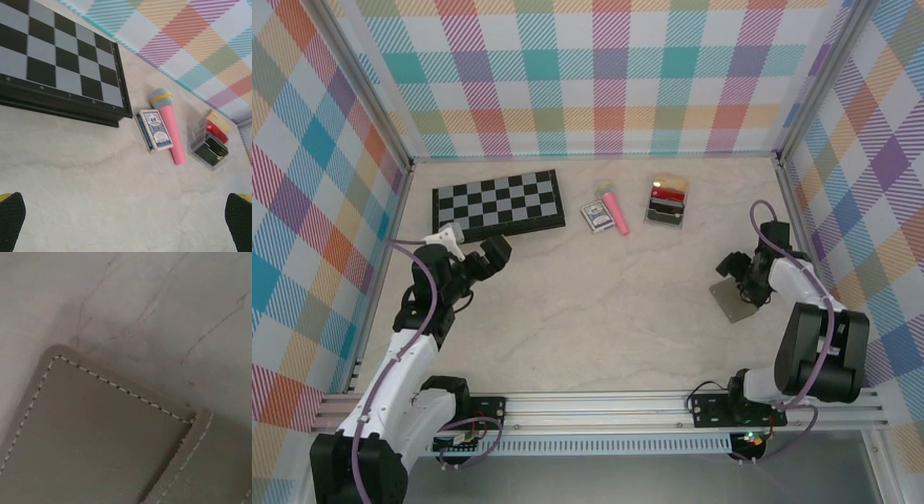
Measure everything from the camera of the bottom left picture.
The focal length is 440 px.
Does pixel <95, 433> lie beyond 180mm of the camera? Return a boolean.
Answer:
False
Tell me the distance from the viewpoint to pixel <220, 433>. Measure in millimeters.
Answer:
109
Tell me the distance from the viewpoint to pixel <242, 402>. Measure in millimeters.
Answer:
123
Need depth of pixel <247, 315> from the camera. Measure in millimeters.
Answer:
118
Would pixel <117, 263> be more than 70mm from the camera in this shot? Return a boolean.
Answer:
True
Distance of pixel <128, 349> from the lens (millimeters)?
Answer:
124
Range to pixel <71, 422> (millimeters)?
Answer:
120
